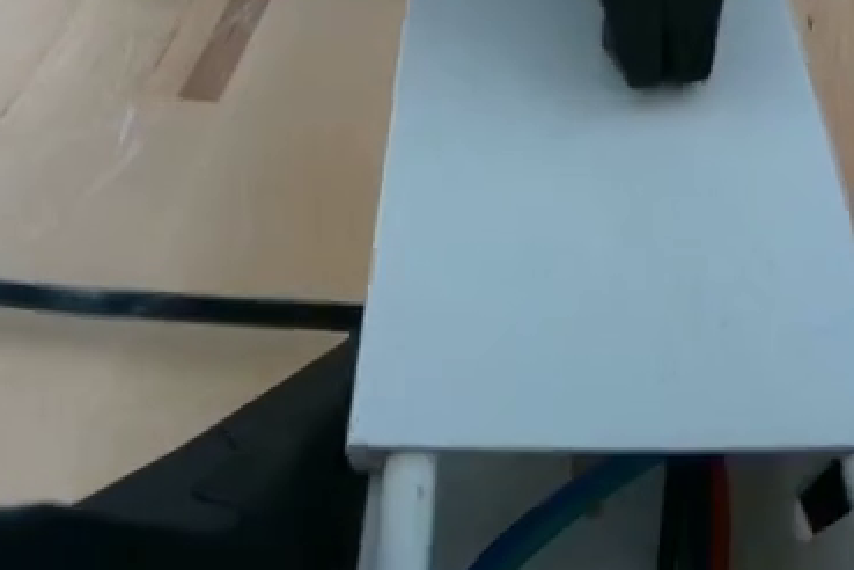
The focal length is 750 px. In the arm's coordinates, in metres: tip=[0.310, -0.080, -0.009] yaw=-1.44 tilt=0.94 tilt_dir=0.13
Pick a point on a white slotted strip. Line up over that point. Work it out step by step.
White slotted strip: pixel (619, 244)
Going straight down, the gripper lands at: (591, 357)
Gap right in the image ≈ 0.001 m
Gap up in the image ≈ 0.002 m
Image right, in the arm's axes = (cos(yaw), sin(yaw)) = (cos(-1.44), sin(-1.44)) = (0.130, -0.991)
Image up, in the arm's axes = (-sin(yaw), cos(yaw)) = (0.991, 0.130)
Move = gap right × image right + gap up × image up = 0.001 × (0.130, -0.991) + 0.002 × (0.991, 0.130) = (0.002, -0.001) m
Goal = tip + move = (0.310, -0.080) + (0.002, -0.001) = (0.312, -0.081) m
Distance to move = √(0.002² + (-0.001)²) = 0.002 m
Lined up already (within 0.02 m)? 0.002 < 0.02, so yes
